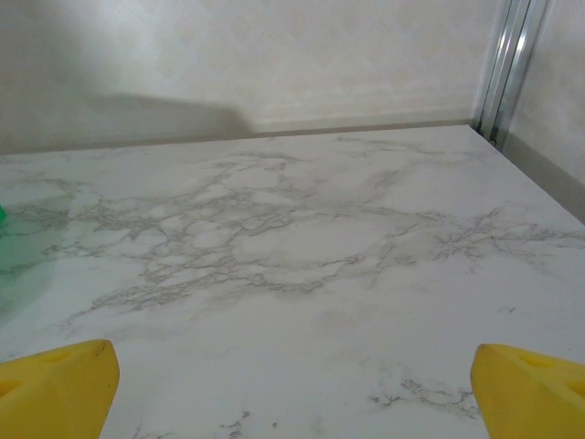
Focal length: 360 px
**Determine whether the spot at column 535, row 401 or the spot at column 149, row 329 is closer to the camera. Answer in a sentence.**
The spot at column 535, row 401 is in front.

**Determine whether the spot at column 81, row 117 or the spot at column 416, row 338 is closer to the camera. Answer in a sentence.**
The spot at column 416, row 338 is in front.

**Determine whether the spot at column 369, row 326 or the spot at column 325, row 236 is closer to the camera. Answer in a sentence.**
The spot at column 369, row 326 is in front.

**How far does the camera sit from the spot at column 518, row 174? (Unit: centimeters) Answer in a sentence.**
It's 36.1 centimetres away.

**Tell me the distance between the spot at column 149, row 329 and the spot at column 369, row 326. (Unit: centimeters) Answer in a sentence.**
That's roughly 13.8 centimetres.

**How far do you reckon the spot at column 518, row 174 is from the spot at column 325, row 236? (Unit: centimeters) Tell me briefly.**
About 22.1 centimetres.

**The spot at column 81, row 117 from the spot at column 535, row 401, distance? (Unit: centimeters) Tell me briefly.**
Just about 51.6 centimetres.

